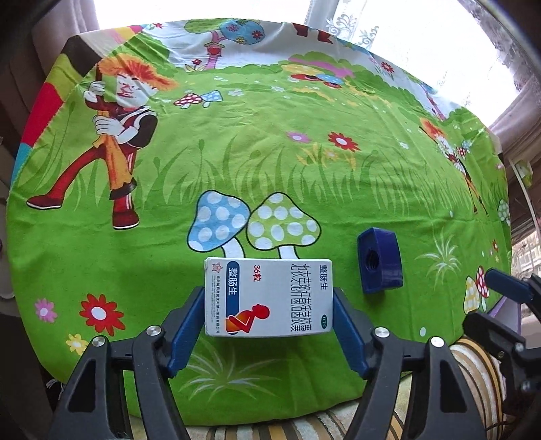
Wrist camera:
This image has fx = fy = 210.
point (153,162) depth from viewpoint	168 millimeters
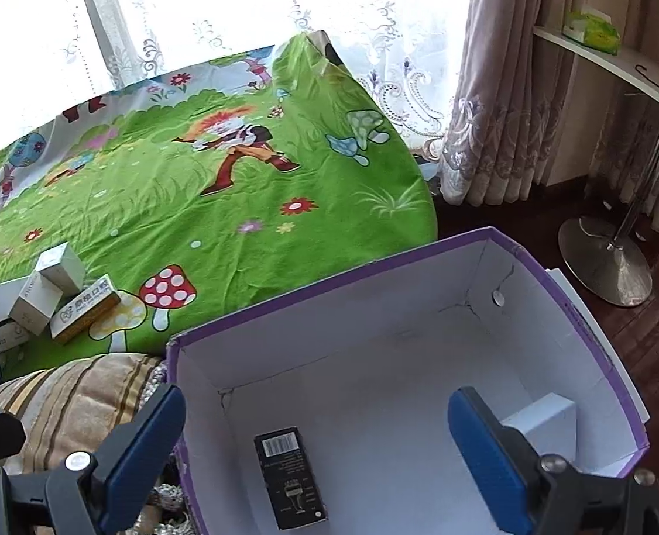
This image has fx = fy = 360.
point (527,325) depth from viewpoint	298 millimeters
